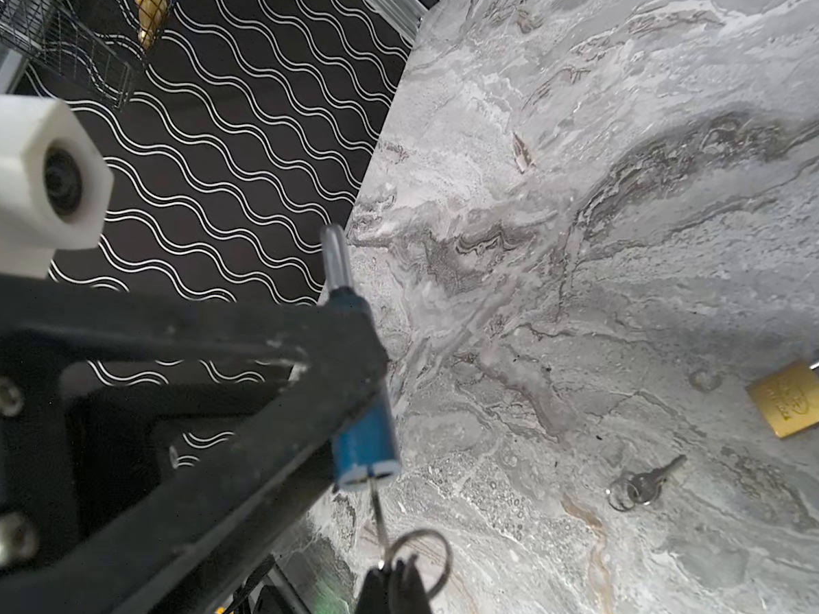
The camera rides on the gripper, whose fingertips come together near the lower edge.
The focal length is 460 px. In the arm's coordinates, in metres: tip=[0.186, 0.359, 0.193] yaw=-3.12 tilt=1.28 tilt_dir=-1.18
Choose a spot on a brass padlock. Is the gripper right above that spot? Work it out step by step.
Brass padlock: pixel (797, 402)
Going straight down, the gripper lands at: (387, 592)
Offset right in the picture ≈ 0.063 m
Offset up in the picture ≈ 0.074 m
Picture right, in the arm's axes = (cos(yaw), sin(yaw)) = (cos(-3.12), sin(-3.12)) = (-1.000, -0.022)
Picture up, in the arm's axes = (-sin(yaw), cos(yaw)) = (0.022, -1.000)
Move = offset right × picture right + offset up × picture up = 0.063 × (-1.000, -0.022) + 0.074 × (0.022, -1.000) = (-0.061, -0.075) m
New position = tip + move = (0.186, 0.359) + (-0.061, -0.075) = (0.125, 0.284) m
Distance to move = √((-0.061)² + (-0.075)²) = 0.097 m
Lined up (within 0.02 m)? 0.097 ≥ 0.02, so no
